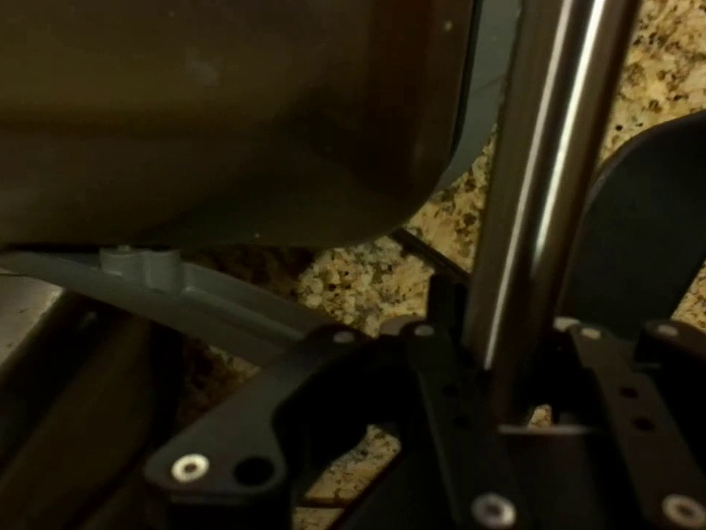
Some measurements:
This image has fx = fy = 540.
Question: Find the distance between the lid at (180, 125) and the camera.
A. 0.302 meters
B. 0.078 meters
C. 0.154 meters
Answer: C.

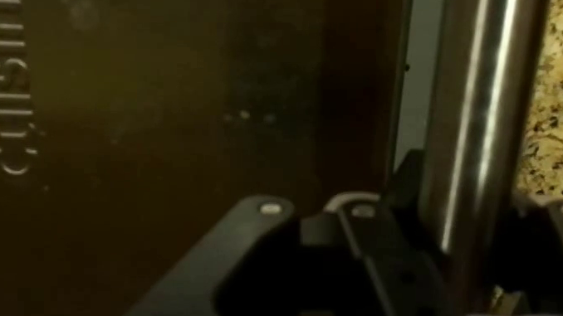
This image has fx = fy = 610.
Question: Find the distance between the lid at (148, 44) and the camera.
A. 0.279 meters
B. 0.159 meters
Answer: B.

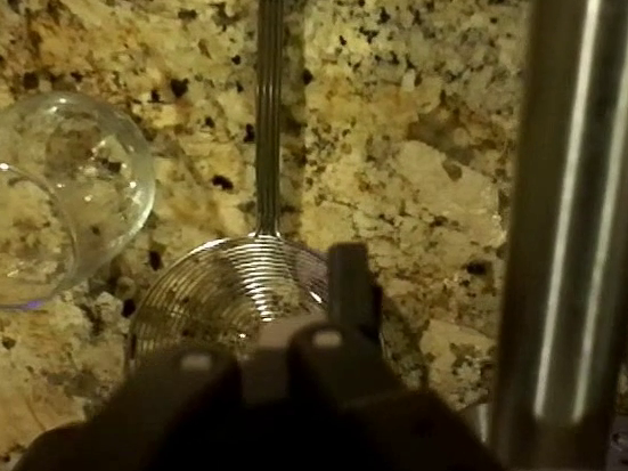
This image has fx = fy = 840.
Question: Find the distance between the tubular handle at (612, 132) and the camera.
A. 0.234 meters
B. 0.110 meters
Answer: B.

